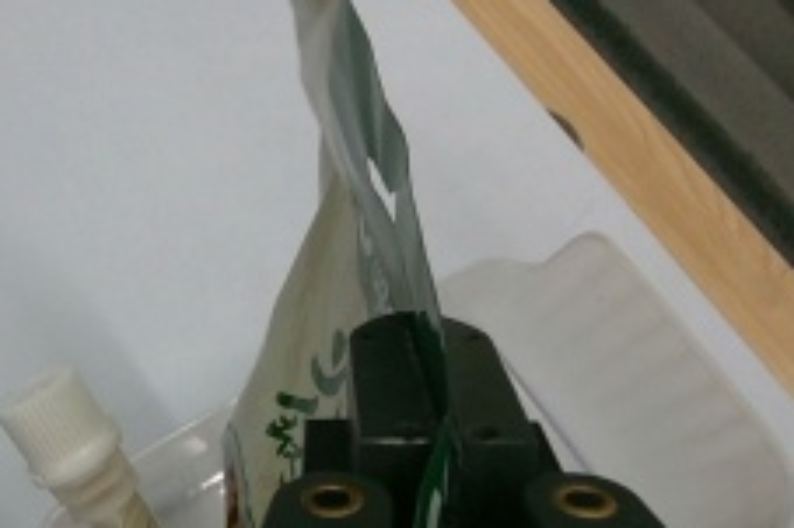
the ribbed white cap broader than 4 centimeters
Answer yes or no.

no

